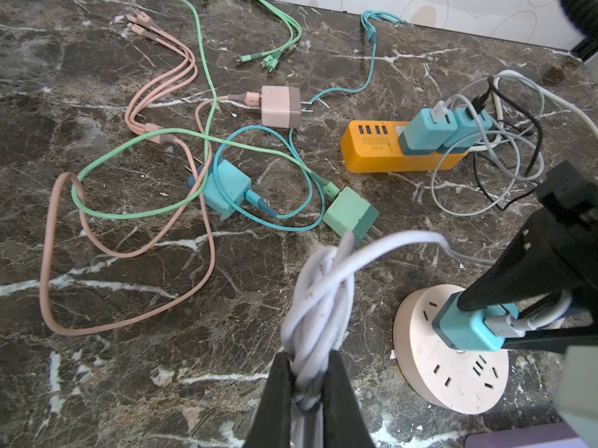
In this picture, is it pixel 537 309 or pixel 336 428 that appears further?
pixel 537 309

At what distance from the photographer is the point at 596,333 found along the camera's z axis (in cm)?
12.1

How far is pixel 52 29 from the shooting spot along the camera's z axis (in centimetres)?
29.6

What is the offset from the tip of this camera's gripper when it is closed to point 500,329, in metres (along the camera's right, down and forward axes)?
(0.131, 0.014, 0.067)

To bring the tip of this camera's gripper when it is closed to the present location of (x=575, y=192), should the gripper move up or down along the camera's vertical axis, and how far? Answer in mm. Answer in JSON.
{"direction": "up", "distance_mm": 65}

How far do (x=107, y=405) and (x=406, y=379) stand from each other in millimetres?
244

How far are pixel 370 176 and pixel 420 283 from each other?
0.130 m

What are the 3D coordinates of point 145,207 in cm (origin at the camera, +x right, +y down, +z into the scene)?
(-14.7, -1.5, 24.4)

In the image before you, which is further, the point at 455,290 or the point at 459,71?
the point at 459,71

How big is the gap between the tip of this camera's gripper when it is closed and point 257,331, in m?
0.140

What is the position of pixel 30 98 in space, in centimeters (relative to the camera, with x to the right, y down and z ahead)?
(-27.2, -12.0, 26.1)

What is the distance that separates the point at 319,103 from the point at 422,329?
10.98 inches

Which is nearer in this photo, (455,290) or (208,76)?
(455,290)

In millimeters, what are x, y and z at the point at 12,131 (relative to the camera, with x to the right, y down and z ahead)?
(-273, -82, 246)

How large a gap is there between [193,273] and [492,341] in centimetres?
23.7

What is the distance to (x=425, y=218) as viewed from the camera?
0.992ft

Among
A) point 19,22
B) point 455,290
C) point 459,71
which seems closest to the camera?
point 455,290

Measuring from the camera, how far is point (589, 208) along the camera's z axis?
0.113 m

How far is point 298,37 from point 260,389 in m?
0.416

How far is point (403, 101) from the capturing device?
372mm

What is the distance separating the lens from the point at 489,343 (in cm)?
16.4

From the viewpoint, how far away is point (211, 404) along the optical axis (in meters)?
0.199

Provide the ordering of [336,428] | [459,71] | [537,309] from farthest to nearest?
[459,71] → [537,309] → [336,428]

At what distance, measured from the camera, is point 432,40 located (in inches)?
17.65

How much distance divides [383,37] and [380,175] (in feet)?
0.865

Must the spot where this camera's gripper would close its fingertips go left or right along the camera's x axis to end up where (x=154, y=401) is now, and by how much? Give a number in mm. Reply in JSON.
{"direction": "left", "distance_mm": 111}

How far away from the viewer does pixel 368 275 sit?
26.2 cm
